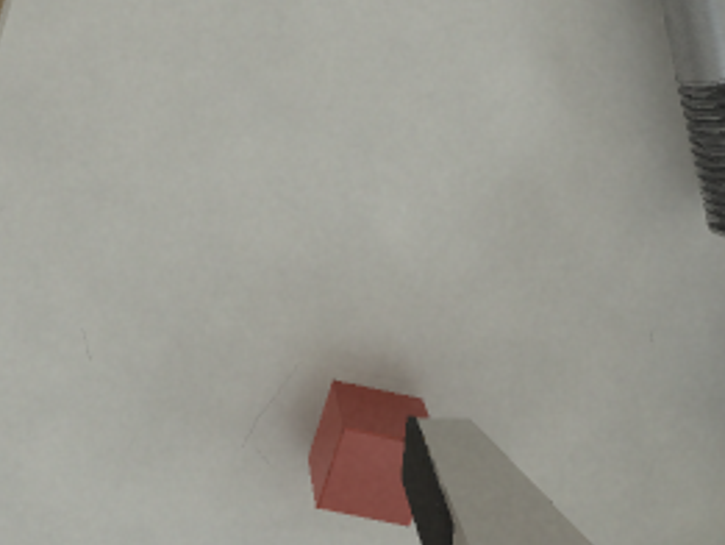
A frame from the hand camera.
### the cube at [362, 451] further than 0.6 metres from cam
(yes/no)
No.

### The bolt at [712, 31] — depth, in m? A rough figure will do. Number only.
0.29

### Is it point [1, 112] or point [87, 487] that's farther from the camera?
point [87, 487]

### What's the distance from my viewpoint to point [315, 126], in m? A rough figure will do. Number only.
0.31

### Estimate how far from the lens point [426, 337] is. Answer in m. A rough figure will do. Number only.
0.34

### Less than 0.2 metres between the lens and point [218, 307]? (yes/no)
No.

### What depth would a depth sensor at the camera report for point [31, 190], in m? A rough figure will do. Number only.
0.31

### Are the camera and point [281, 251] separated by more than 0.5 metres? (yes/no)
No.

